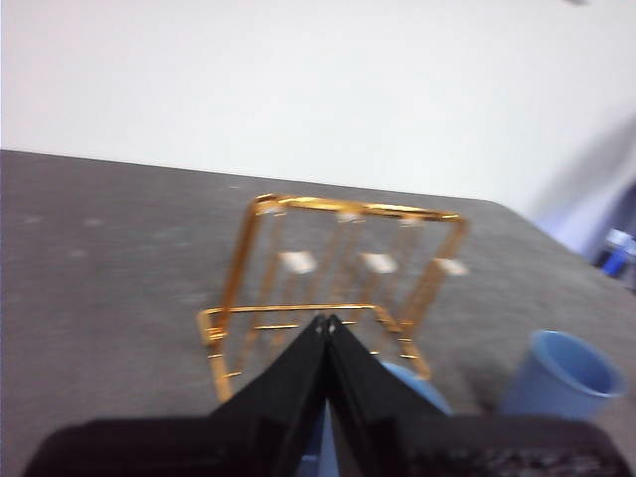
I'd like the distance from the camera to the rack at (358, 209). Use a full sentence. From where the picture was taken, the rack at (358, 209) is about 38.5 cm away.
The surface at (134, 318) is it farther from camera than the surface at (598, 75)? Yes or no? no
Could you estimate how far the surface at (153, 79) is from the camera? Use a full sentence. From the lens, the surface at (153, 79) is about 68.4 cm away.
What's the distance from my viewpoint to the surface at (69, 267)? Use a full sentence. Seen from the camera, the surface at (69, 267) lies at a depth of 47.8 cm.
Which is closer to the camera if you compare the surface at (138, 47) and the surface at (368, 127)? Use a full sentence. Of the surface at (138, 47) and the surface at (368, 127), the one in front from the camera's view is the surface at (138, 47).
Quick one: depth of the surface at (499, 371)? Use a full sentence. The distance from the camera to the surface at (499, 371) comes out to 55.6 cm.
Length of the straight line joining the surface at (368, 127) and the rack at (358, 209)? Use a full sentence. The rack at (358, 209) lies at a distance from the surface at (368, 127) of about 53.9 cm.
